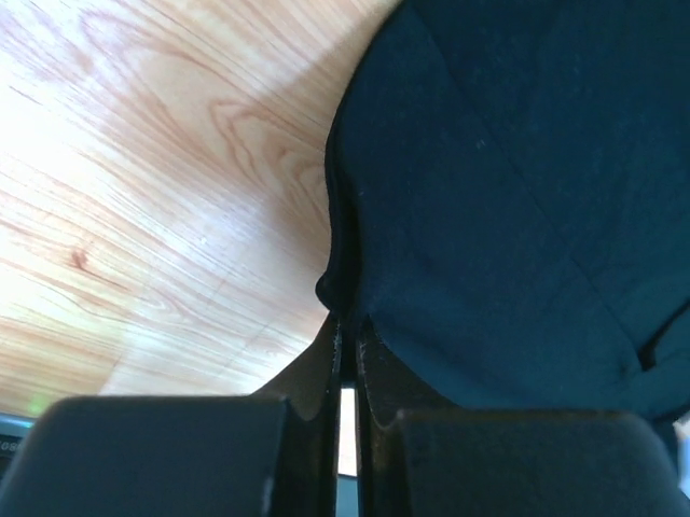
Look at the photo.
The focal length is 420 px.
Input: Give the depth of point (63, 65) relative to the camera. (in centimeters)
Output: About 12.6 centimeters
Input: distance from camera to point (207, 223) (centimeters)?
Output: About 17.2 centimeters
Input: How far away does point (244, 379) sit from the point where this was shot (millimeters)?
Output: About 230 millimeters
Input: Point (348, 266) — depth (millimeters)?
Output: About 193 millimeters
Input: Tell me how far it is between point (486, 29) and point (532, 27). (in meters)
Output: About 0.023 meters
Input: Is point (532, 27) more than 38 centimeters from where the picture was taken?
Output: No
